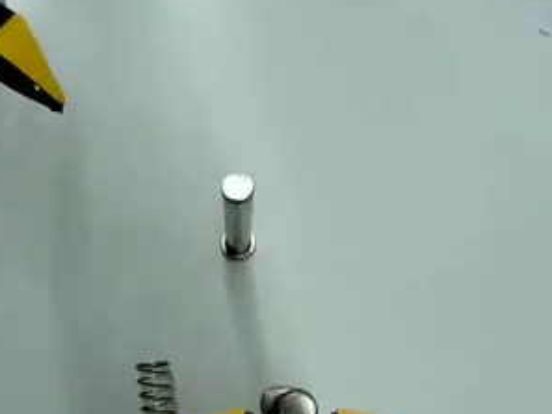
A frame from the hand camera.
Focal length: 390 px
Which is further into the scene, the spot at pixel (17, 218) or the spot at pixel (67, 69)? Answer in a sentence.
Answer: The spot at pixel (67, 69) is the more distant one.
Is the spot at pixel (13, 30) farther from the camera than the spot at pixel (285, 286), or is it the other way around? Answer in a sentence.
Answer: The spot at pixel (285, 286) is farther.
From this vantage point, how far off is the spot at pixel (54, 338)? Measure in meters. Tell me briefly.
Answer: Somewhere near 0.160m.
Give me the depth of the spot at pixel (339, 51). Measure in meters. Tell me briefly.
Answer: Close to 0.262m.
